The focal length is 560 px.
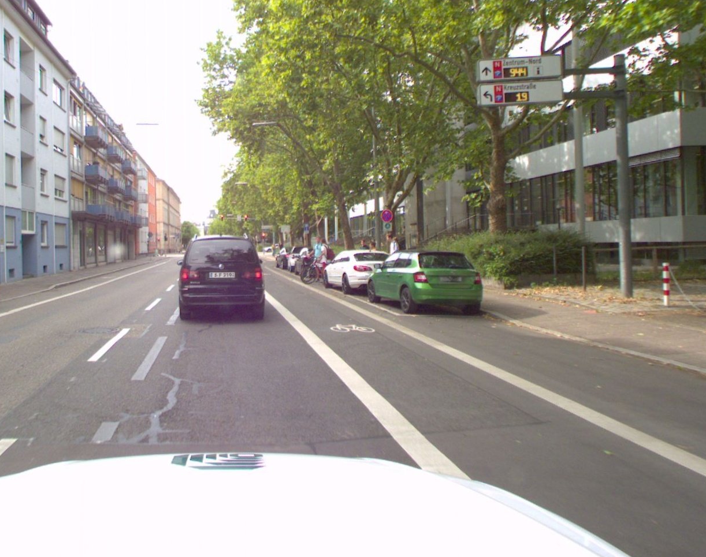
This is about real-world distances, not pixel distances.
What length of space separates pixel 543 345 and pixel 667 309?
4774 millimetres

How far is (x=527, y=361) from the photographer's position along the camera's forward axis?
832 cm

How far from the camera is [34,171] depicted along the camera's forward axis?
25.4 meters

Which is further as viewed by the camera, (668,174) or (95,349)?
(668,174)

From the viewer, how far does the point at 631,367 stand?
8335 millimetres

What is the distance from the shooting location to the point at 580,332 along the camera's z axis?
11.4 meters

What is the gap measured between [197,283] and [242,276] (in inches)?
34.4

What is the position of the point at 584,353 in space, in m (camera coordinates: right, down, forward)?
(3.12, 1.03, 9.30)

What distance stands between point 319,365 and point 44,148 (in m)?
26.5

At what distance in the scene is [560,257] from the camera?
17.8 m

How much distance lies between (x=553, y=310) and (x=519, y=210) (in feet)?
90.6

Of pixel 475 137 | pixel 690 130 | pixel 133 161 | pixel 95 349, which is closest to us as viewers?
pixel 95 349

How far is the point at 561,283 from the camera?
1746cm

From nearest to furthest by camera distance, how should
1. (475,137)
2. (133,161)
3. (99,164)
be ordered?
(475,137) < (99,164) < (133,161)

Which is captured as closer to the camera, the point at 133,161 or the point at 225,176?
the point at 133,161

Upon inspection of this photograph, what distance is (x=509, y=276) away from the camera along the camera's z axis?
57.3ft

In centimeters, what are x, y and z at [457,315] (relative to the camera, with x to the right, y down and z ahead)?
(211, 78, 1357)

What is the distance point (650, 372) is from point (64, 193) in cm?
3157

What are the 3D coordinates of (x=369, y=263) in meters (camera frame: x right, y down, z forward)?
(0.30, -0.48, 17.67)

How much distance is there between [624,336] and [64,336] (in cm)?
944

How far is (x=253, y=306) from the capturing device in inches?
444

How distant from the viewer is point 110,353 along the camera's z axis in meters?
7.37

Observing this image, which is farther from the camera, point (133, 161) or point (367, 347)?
point (133, 161)
